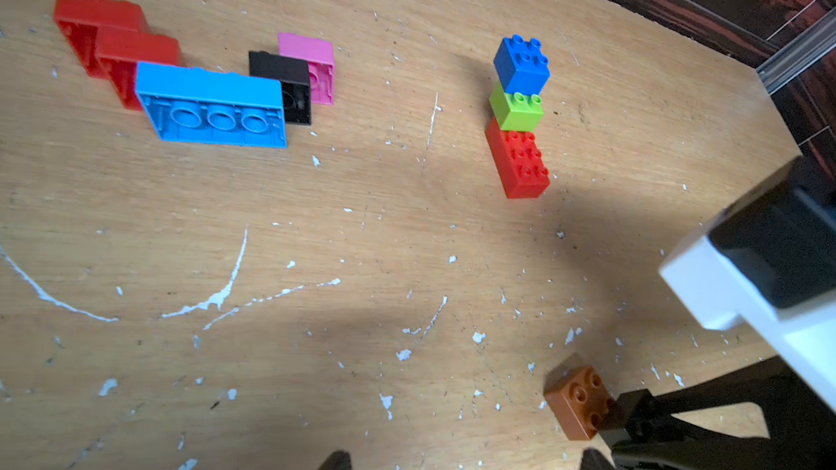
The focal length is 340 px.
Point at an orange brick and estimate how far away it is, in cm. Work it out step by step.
Pixel: (578, 400)
Opposite edges: (556, 418), (606, 390)
Size in pixels = √((606 − 556)² + (418 − 390)²) = 57 px
True size ≈ 3.6 cm
Depth = focal length × true size ÷ size in pixels = 340 × 3.6 ÷ 57 = 21.5 cm
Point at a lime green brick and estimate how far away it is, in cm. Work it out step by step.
Pixel: (518, 112)
Opposite edges: (490, 103), (540, 119)
Size in pixels = √((540 − 490)² + (119 − 103)²) = 52 px
True size ≈ 4.1 cm
Depth = focal length × true size ÷ size in pixels = 340 × 4.1 ÷ 52 = 26.8 cm
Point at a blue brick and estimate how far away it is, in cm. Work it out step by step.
Pixel: (202, 106)
Opposite edges: (208, 143), (214, 72)
Size in pixels = √((214 − 208)² + (143 − 72)²) = 71 px
True size ≈ 3.8 cm
Depth = focal length × true size ÷ size in pixels = 340 × 3.8 ÷ 71 = 18.2 cm
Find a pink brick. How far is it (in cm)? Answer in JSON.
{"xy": [302, 48], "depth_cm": 20.9}
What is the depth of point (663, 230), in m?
0.33
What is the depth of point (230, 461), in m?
0.15
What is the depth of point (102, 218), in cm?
16.5
